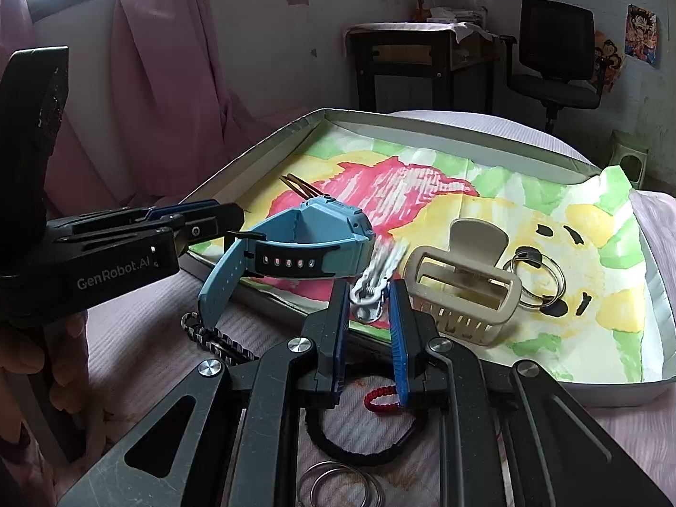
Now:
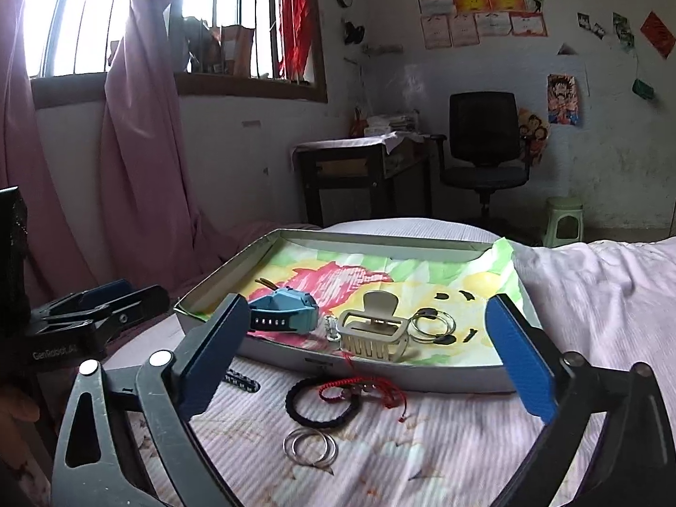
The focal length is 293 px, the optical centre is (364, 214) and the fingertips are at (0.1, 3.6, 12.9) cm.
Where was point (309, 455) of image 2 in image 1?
[336, 506]
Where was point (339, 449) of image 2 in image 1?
[386, 501]
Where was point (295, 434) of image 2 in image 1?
[317, 471]
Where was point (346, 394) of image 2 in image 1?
[410, 401]
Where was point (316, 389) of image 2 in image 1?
[360, 387]
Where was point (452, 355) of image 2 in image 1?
[563, 337]
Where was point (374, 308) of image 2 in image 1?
[464, 250]
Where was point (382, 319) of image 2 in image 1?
[479, 272]
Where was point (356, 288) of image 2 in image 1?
[429, 200]
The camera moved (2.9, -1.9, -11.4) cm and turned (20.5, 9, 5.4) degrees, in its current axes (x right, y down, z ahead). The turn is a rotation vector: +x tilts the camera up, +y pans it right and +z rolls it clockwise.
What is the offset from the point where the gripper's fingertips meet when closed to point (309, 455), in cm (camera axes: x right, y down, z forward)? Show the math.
Match in image 1: (336, 506)
Lens distortion: too large to triangulate
Depth ≈ 13.8 cm
Right of the camera ≈ -3.6 cm
Down from the camera ≈ 15.5 cm
Offset = (right, down, depth) - fingertips = (-3.6, 15.5, 13.8) - (0.1, 3.6, 12.9) = (-3.7, 11.9, 0.9) cm
Between the fingers? no
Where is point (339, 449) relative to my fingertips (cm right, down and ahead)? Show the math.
Match in image 1: (386, 501)
Lens distortion: too large to triangulate
Depth ≈ 14.5 cm
Right of the camera ≈ -1.7 cm
Down from the camera ≈ 15.4 cm
Offset = (right, down, depth) - fingertips = (-1.7, 15.4, 14.5) - (0.1, 3.6, 12.9) = (-1.8, 11.8, 1.6) cm
Between the fingers? no
